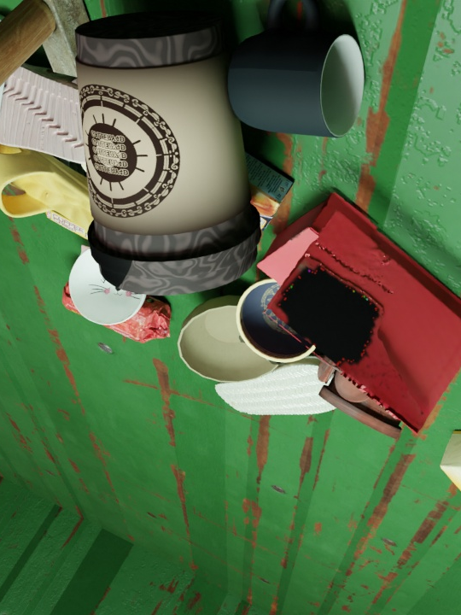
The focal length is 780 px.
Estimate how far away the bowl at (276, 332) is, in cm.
99.9
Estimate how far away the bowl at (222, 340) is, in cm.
109.2
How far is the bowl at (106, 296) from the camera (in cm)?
113.6
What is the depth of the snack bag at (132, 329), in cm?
120.1
